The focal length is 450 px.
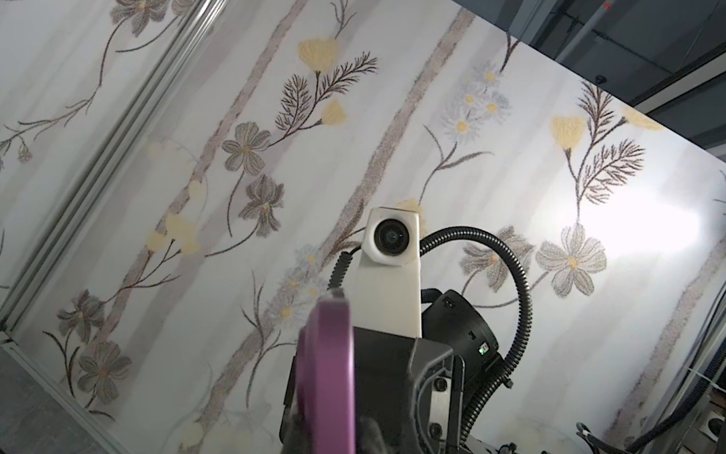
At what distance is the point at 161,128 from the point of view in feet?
2.785

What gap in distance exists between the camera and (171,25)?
80.4 cm

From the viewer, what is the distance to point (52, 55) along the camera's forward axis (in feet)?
2.082

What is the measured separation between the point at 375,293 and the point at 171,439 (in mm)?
725

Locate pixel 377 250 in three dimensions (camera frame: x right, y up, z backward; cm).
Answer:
(0.9, -1.3, -28.1)

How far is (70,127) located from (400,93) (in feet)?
1.955

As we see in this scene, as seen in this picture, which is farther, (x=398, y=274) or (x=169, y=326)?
(x=169, y=326)

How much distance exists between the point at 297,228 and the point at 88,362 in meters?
0.472

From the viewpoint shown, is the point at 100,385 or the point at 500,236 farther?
the point at 100,385

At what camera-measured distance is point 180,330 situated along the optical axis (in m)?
0.833

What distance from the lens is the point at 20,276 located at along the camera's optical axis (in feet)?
2.749

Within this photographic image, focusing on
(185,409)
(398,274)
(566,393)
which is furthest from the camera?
(185,409)

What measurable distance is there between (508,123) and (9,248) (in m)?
0.925

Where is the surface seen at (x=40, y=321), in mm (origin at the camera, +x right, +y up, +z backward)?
(-637, -171, -858)

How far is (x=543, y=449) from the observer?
775mm

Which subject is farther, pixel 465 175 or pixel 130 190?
pixel 130 190

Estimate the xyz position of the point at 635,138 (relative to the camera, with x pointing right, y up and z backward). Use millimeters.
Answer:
(459, 144, -773)

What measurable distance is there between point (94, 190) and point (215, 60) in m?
0.336

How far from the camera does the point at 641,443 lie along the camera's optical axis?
2.385ft

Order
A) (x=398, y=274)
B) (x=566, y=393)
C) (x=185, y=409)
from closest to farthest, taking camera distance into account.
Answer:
(x=398, y=274) < (x=566, y=393) < (x=185, y=409)

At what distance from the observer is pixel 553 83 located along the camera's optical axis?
78.9 centimetres

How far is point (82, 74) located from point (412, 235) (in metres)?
0.699

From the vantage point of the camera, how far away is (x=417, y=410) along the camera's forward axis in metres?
0.203
